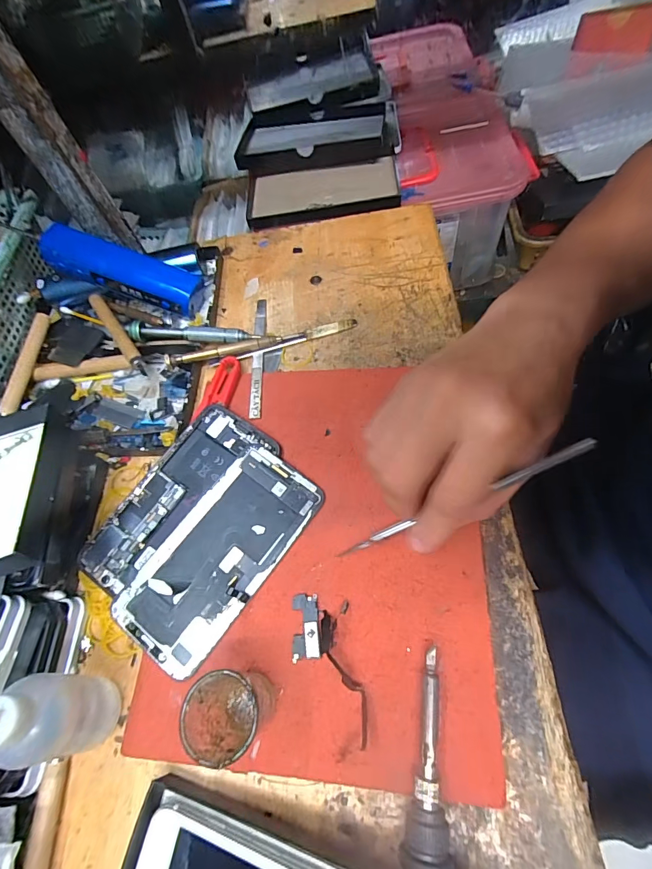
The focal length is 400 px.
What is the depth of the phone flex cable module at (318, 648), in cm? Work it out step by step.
Edges: (299, 594), (363, 749)
True span parallel to the image plane ≈ 9.3 cm
Apparent span = √((363 - 299)² + (749 - 594)²) = 168 px
Depth = focal length · true span / apparent span = 400 · 9.3 / 168 = 22.1 cm
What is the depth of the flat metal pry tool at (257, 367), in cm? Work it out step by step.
Edges: (262, 300), (254, 420)
True span parallel to the image plane ≈ 10.1 cm
Apparent span = √((262 - 254)² + (420 - 300)²) = 120 px
Depth = focal length · true span / apparent span = 400 · 10.1 / 120 = 33.7 cm
